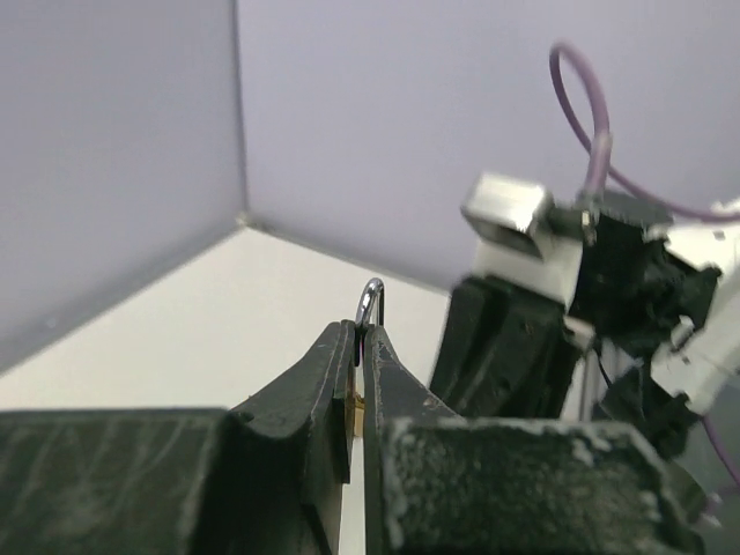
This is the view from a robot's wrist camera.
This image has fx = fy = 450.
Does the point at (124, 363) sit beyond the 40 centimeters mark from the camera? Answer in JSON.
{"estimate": true}
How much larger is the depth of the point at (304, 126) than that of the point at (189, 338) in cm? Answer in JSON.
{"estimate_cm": 18}
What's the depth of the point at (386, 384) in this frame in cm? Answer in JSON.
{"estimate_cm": 9}
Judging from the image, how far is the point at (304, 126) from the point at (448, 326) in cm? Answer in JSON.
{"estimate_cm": 69}
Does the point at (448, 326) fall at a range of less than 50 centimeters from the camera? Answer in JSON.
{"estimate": true}
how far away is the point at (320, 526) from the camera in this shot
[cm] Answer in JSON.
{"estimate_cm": 7}
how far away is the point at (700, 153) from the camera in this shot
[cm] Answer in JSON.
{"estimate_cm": 60}
